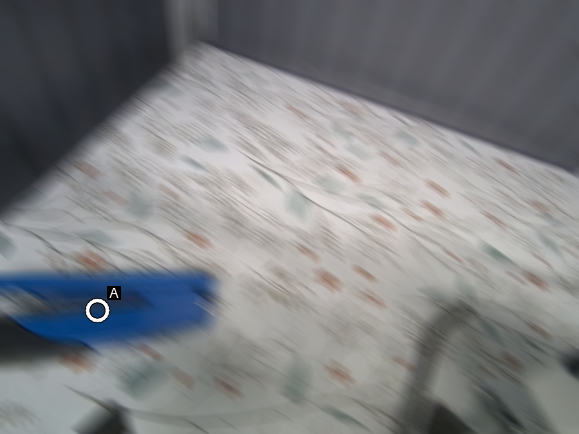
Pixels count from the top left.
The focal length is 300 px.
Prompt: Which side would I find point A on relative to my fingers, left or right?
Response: left

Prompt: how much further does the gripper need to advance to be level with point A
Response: 10.6 cm

